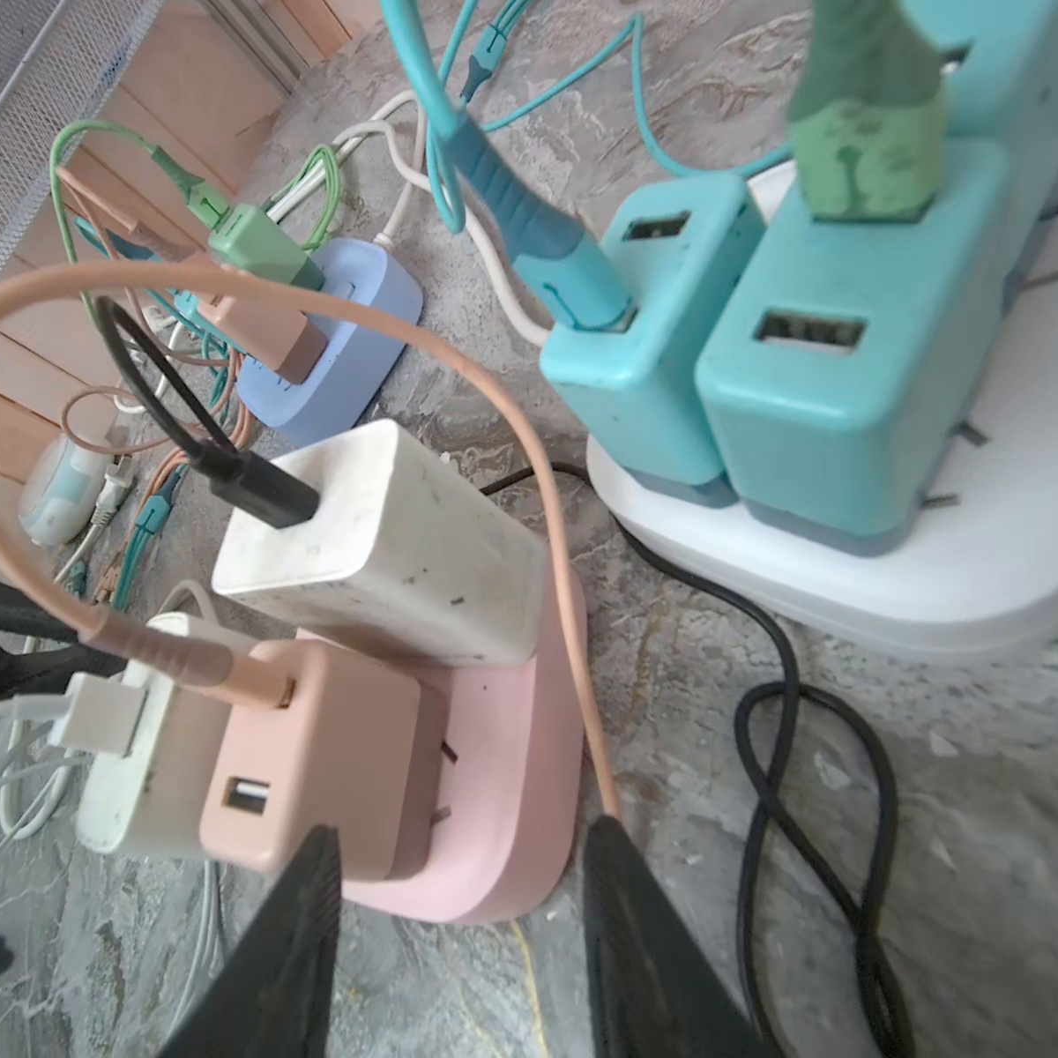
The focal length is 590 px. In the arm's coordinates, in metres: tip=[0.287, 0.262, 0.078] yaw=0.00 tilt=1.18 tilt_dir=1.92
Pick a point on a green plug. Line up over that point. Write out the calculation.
Green plug: pixel (867, 108)
Where the gripper would land: (619, 877)
Offset right in the image ≈ 0.085 m
Offset up in the image ≈ 0.061 m
Image right, in the arm's axes = (cos(yaw), sin(yaw)) = (cos(0.00), sin(0.00)) = (1.000, 0.000)
Image up, in the arm's axes = (-sin(yaw), cos(yaw)) = (0.000, 1.000)
Move = offset right * image right + offset up * image up = 0.085 * (1.000, 0.000) + 0.061 * (0.000, 1.000) = (0.085, 0.061) m
Target = tip + move = (0.287, 0.262) + (0.085, 0.061) = (0.372, 0.323) m
Length of the move = sqrt(0.085^2 + 0.061^2) = 0.105 m
Lined up before moving (within 0.02 m)? 0.105 >= 0.02, so no
